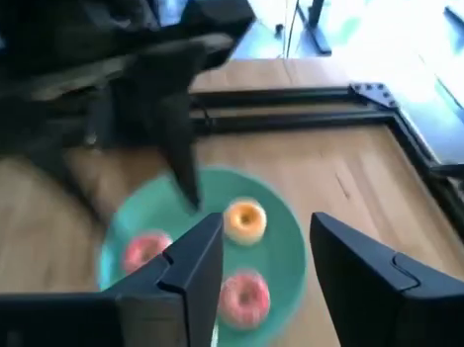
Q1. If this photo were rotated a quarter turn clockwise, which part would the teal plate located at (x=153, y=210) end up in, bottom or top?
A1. top

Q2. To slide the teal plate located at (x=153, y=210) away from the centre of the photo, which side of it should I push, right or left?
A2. right

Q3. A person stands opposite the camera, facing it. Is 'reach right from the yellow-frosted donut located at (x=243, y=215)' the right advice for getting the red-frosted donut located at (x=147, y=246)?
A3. yes

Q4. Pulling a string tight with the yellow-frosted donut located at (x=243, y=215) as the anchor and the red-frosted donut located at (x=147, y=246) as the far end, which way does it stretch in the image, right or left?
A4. left

